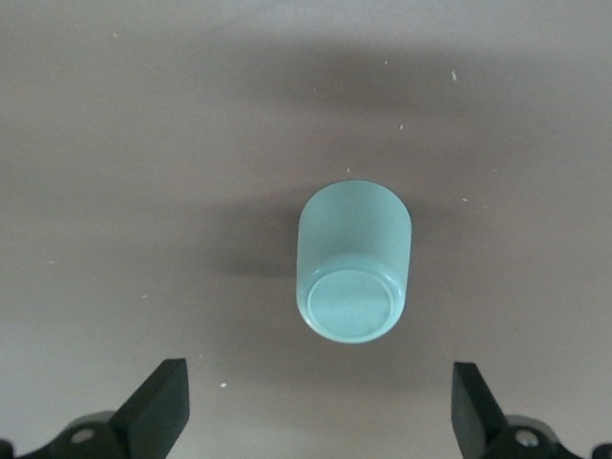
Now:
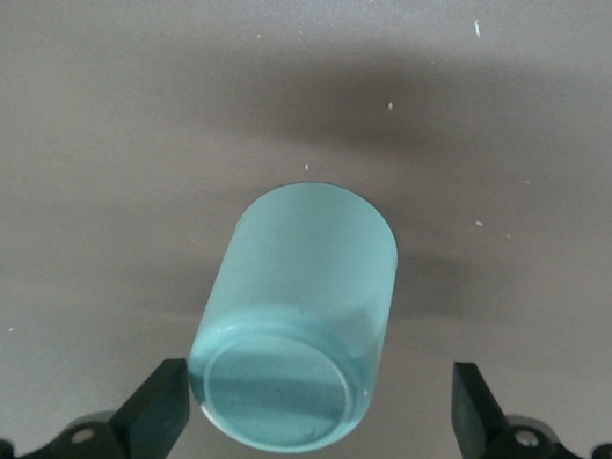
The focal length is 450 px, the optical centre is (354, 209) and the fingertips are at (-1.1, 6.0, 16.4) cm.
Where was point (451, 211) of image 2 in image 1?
[446, 193]
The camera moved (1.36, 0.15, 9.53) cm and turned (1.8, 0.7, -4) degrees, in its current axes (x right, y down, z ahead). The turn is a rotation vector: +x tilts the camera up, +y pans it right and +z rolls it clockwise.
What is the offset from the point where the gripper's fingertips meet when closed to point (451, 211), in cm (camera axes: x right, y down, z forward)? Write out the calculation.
Same point in image 1: (446, 193)
Lens distortion: small, but the parallax is too slight for a reliable depth
Depth by eye ≈ 19.5 cm
Right of the camera = (x − centre x) × depth ÷ focal length = (451 − 354) × 19.5 ÷ 450 = 4.2 cm
Down from the camera = (y − centre y) × depth ÷ focal length = (211 − 209) × 19.5 ÷ 450 = 0.1 cm
From the fingertips = (right, down, depth) − fingertips = (4.2, 0.1, 19.5) − (-1.1, 6.0, 16.4) = (5.3, -5.9, 3.1) cm
Between the fingers? no
